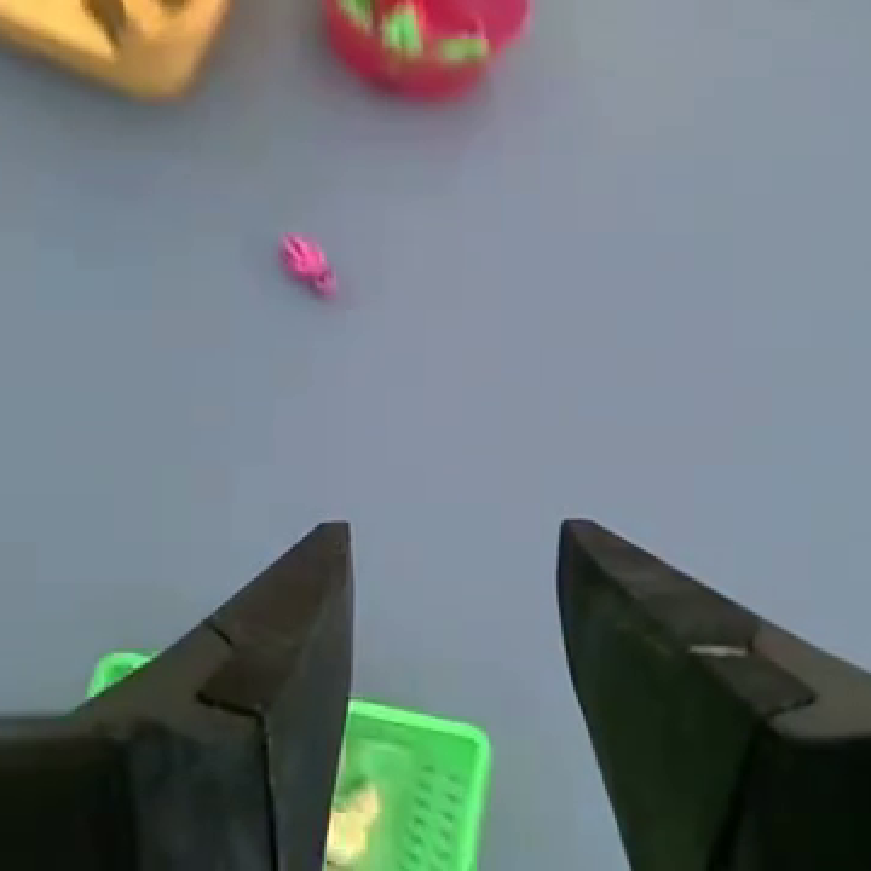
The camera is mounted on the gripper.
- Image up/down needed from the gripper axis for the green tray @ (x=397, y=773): down
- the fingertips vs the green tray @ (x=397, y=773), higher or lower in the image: higher
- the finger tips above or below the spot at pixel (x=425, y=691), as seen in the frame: above
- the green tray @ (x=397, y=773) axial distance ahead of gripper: 173 millimeters
